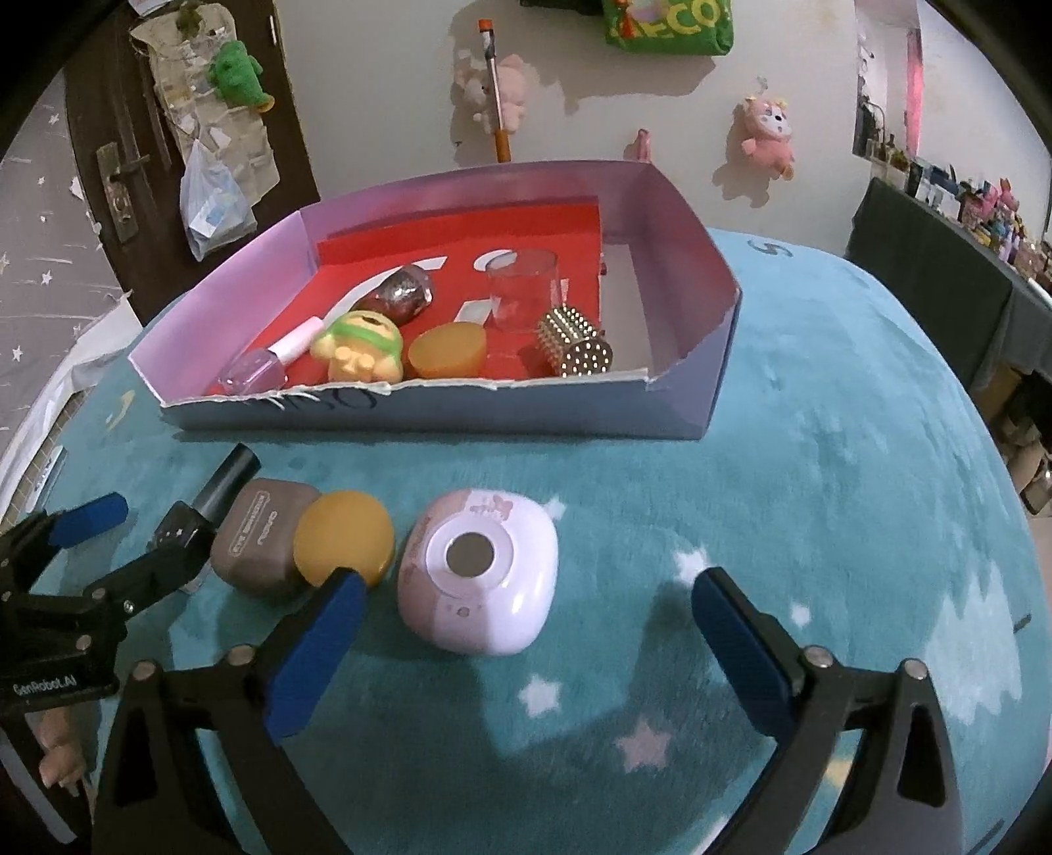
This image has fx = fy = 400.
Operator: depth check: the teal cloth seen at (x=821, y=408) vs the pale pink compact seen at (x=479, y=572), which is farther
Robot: Looks like the teal cloth.
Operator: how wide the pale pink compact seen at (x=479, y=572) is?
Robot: 1.8 inches, roughly.
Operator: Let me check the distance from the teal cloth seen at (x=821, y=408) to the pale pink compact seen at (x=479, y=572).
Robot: Around 6.8 inches.
